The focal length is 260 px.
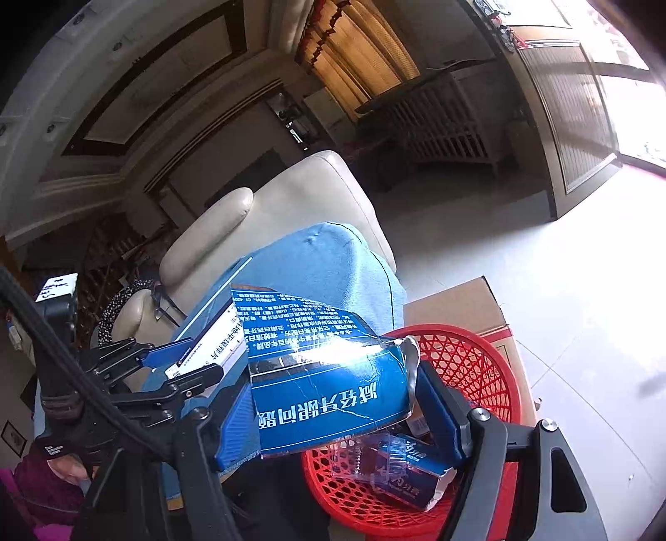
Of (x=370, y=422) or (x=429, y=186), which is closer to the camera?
(x=370, y=422)

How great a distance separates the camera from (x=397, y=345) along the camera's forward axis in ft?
0.369

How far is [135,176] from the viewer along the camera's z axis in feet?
11.382

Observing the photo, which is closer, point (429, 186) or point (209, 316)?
point (209, 316)

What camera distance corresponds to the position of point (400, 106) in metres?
1.714

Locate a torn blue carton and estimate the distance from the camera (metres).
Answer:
(329, 383), 0.098 metres

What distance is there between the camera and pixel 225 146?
392.9 centimetres

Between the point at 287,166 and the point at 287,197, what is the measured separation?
4.077 m

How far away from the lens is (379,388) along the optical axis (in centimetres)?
10.2

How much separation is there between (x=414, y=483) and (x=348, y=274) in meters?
0.306

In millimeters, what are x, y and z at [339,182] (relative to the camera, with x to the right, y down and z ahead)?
(6, -424, 918)

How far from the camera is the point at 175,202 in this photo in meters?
4.037

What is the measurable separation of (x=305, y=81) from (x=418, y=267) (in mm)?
4617

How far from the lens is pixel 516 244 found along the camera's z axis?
3.322 ft

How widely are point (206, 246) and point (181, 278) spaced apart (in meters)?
0.188

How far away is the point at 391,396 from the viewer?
10.3 cm

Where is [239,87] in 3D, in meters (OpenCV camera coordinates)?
(-1.827, -3.861, 3.371)

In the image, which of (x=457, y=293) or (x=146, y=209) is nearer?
(x=457, y=293)
